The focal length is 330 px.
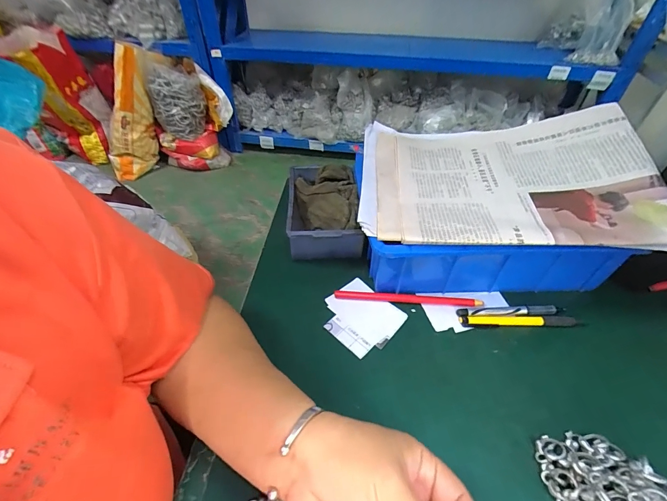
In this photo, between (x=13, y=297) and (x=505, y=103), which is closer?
(x=13, y=297)

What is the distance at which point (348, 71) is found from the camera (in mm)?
1808

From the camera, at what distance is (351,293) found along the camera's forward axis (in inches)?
15.41

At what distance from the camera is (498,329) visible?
1.193ft

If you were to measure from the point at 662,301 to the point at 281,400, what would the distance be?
1.465 ft

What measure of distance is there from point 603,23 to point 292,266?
1.635 meters

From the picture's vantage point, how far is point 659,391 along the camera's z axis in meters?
0.324

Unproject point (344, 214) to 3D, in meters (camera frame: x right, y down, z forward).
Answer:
(0.014, -0.045, 0.419)

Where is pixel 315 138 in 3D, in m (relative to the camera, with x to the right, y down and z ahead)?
(-0.122, -0.742, 2.208)

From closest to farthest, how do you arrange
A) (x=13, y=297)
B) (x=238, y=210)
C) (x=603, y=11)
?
1. (x=13, y=297)
2. (x=603, y=11)
3. (x=238, y=210)

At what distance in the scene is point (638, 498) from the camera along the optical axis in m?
0.236

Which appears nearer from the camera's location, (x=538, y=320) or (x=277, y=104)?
(x=538, y=320)

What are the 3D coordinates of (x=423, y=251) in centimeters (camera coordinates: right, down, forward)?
(8.9, 0.1, 33.1)

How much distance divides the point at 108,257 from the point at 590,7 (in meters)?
1.899

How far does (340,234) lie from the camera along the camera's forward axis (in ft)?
1.287

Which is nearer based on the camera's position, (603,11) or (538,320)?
(538,320)

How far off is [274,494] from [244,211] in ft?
5.758

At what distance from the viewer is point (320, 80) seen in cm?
213.2

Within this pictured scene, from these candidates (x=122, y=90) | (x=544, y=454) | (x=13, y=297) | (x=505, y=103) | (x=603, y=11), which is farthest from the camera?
(x=122, y=90)

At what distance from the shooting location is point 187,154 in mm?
2295

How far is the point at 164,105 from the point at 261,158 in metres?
0.740

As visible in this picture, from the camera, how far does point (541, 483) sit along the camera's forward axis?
0.266 m

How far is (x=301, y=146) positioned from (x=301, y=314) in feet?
6.902
